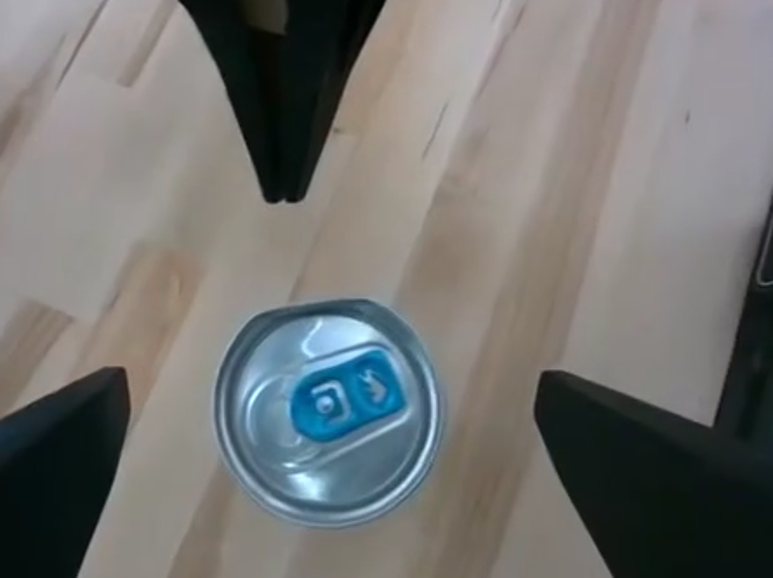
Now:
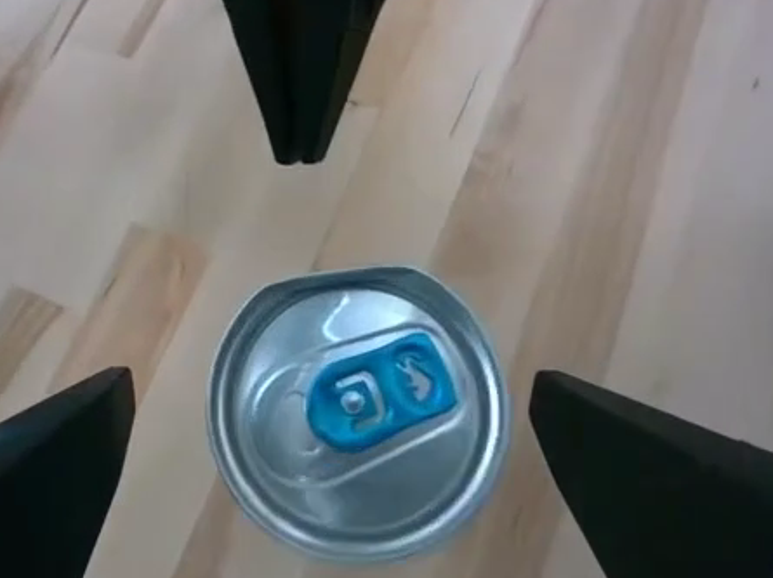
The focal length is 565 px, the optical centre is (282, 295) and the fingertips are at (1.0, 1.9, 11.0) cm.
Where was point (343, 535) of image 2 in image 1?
[319, 507]
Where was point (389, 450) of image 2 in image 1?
[353, 441]
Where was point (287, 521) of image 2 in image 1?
[276, 498]
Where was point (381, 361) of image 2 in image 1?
[347, 373]
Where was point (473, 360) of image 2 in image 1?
[418, 370]
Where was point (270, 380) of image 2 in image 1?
[260, 388]
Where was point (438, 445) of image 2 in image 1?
[391, 437]
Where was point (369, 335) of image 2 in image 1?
[337, 352]
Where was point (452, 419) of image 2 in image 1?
[401, 416]
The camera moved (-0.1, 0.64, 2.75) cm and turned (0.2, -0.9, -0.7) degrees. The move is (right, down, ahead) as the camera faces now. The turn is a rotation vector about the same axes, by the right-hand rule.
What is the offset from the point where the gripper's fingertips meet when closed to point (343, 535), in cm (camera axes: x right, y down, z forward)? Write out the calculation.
Same point in image 1: (319, 507)
Lens distortion: small
With the camera's turn undone = (319, 507) rotated by (-0.2, 0.9, 0.7) degrees = (325, 510)
Parallax in y = 510 - 535 = -25 px
Pixels from centre = 510 - 295 = 215 px
Depth = (focal length × move down - pixels from centre × move ahead) / parallax = (565 × 0.64 - 215 × 2.75) / (-25) = (361.6 - 591.25) / (-25) = -229.65 / (-25) = 9.2 cm
Right of the camera = (x - centre x) × depth / focal length = (343 - 282) × 9.2 / 565 = 1.0 cm
Down from the camera = (y - centre y) × depth / focal length = (535 - 295) × 9.2 / 565 = 3.9 cm
Offset = (right, down, depth) - fingertips = (1.0, 3.9, 9.2) - (1.0, 1.9, 11.0) = (0.0, 2.0, -1.8) cm
Would closing now pinch that exact spot? maybe
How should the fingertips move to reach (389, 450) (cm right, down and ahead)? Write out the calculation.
Same point in image 1: (353, 441)
Lens distortion: small
With the camera's turn undone = (353, 441) rotated by (-0.2, 0.9, 0.7) degrees = (360, 444)
Parallax in x = 360 - 389 = -29 px
Pixels from centre = 360 - 282 = 78 px
Depth = (focal length × move right - pixels from centre × move ahead) / parallax = (565 × (-0.1) - 78 × 2.75) / (-29) = (-56.5 - 214.5) / (-29) = -271 / (-29) = 9.3 cm
Right of the camera = (x - centre x) × depth / focal length = (389 - 282) × 9.3 / 565 = 1.8 cm
Down from the camera = (y - centre y) × depth / focal length = (450 - 295) × 9.3 / 565 = 2.6 cm
Offset = (right, down, depth) - fingertips = (1.8, 2.6, 9.3) - (1.0, 1.9, 11.0) = (0.8, 0.7, -1.7) cm
Would closing now pinch that exact spot? yes
